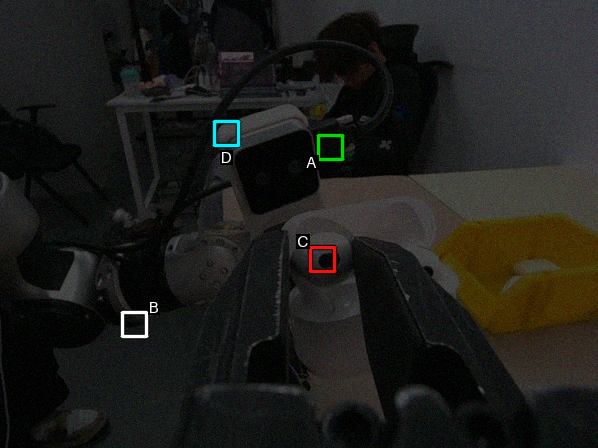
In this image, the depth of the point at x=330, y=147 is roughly twenty-one centimetres.
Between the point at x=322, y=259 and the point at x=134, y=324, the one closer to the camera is the point at x=322, y=259.
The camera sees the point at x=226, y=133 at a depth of eighteen centimetres.
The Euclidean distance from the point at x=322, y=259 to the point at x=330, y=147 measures twelve centimetres.
